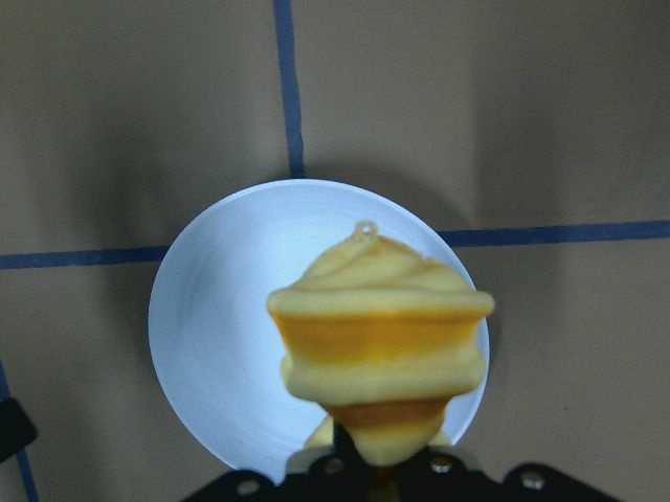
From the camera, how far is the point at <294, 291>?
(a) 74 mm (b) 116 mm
b

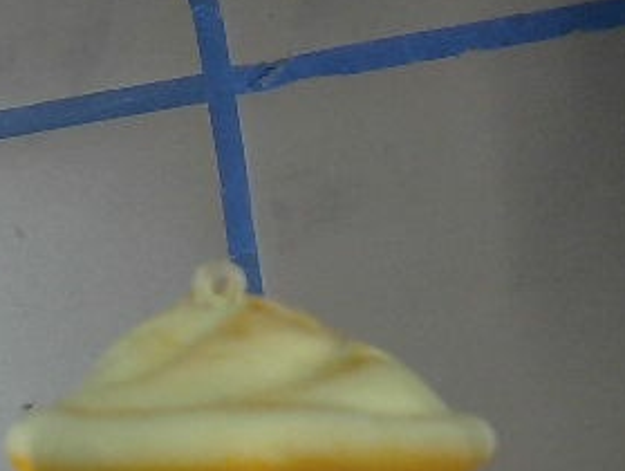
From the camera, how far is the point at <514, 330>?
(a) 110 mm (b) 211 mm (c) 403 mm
c

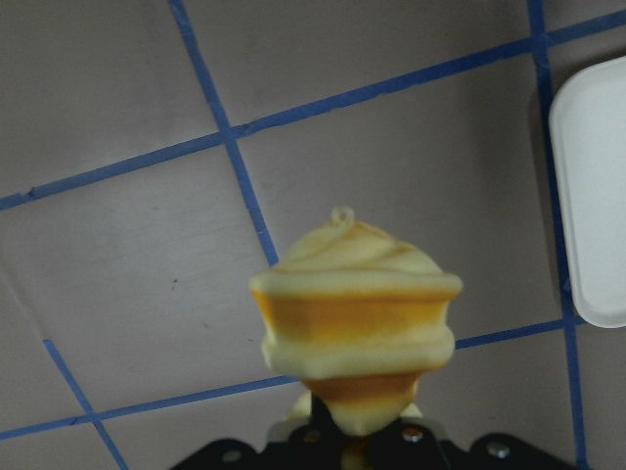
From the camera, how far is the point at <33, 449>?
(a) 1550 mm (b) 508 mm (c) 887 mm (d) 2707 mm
b

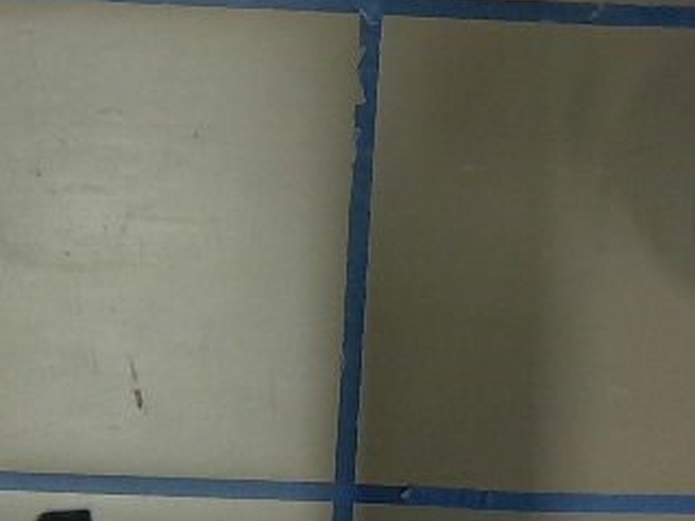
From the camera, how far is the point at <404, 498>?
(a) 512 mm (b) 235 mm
a

